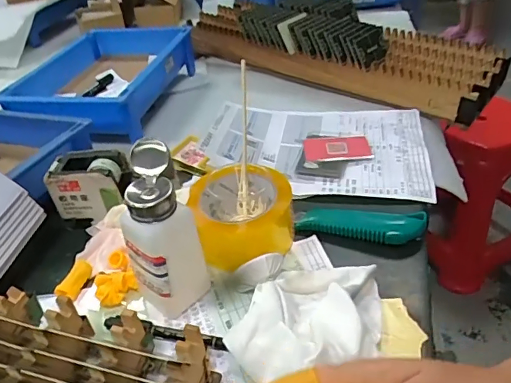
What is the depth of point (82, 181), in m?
0.495
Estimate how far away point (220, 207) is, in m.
0.443
